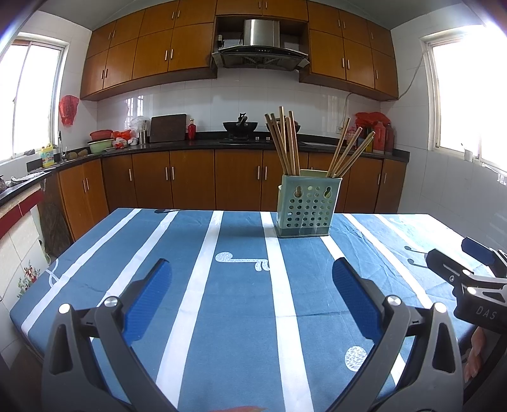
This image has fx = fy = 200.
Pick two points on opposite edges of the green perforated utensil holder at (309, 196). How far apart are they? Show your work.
Real size ≈ 15.2 cm
Edges: (305, 236), (311, 170)
Size in the image = sqrt((311 - 305)^2 + (236 - 170)^2) = 66 px
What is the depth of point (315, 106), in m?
1.847
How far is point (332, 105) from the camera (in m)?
1.841
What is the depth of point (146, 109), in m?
1.759
